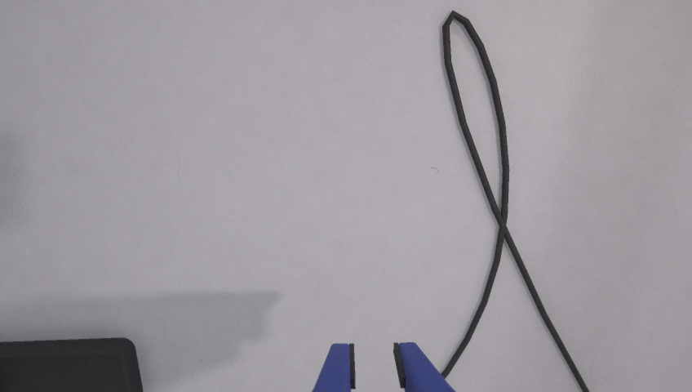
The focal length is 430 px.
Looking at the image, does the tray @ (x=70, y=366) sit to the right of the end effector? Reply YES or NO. NO
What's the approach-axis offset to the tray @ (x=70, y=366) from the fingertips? 3.5 inches from the fingertips.
